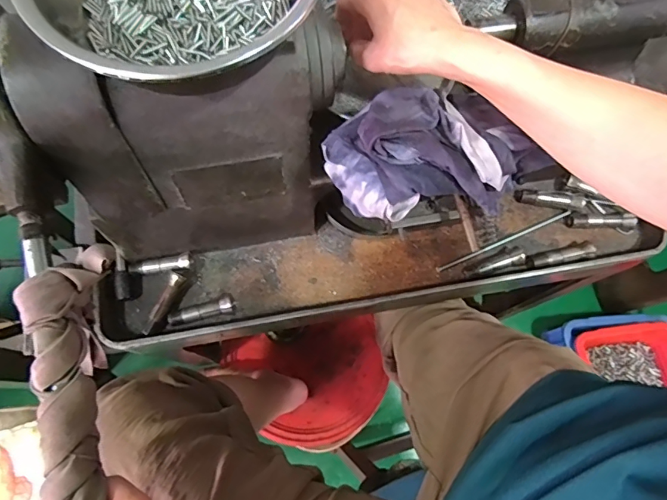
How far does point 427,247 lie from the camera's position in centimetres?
58.8

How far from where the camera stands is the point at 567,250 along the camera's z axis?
57.5 centimetres

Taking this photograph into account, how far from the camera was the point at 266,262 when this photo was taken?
0.575 m

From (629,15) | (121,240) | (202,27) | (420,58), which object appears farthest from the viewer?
(121,240)

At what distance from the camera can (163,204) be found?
0.454 metres

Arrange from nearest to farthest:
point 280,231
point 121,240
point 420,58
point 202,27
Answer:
1. point 202,27
2. point 420,58
3. point 121,240
4. point 280,231

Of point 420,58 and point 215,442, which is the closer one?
point 420,58

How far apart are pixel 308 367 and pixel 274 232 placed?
373 mm

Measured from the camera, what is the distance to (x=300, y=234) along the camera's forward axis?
1.909ft

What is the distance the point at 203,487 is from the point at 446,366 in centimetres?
27.3

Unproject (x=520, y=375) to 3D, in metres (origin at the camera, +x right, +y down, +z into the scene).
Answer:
(0.179, 0.120, 0.447)

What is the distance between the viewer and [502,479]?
0.334 m

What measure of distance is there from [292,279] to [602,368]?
0.898 metres

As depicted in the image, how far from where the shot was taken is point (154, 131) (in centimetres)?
36.5

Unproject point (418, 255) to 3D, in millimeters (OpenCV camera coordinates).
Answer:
(106, 6, 583)

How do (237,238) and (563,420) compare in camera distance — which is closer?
(563,420)

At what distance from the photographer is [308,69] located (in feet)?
1.142

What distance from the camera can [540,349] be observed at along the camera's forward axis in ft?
1.558

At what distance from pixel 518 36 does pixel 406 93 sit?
0.120 m

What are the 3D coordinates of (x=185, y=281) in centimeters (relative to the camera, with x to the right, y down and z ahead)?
(-17.5, 3.8, 55.2)

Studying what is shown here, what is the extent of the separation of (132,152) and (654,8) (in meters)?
0.449

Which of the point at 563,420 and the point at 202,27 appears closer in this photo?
the point at 202,27

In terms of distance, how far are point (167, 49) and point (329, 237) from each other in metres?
0.319
